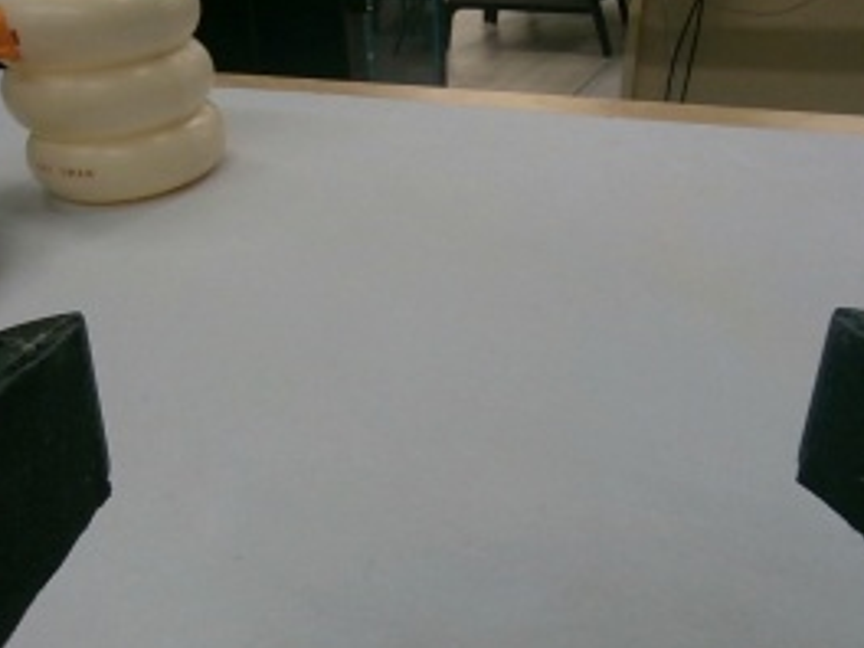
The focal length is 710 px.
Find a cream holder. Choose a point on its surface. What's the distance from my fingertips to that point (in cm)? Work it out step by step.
Where the fingertips would meet: at (457, 391), depth: about 11.2 cm
Cream holder: at (86, 27), depth: about 31.0 cm
Ahead = object depth - fingertip depth = 31.0 - 11.2 = 19.8 cm
Right of the fingertips: about -14.7 cm
Down from the fingertips: about -14.8 cm
Distance = sqrt(ahead^2 + right^2 + down^2) = sqrt(19.8^2 + (-14.7)^2 + (-14.8)^2) = 28.8 cm
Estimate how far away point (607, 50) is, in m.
3.316
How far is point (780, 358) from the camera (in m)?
0.220
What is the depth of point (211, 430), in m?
0.215
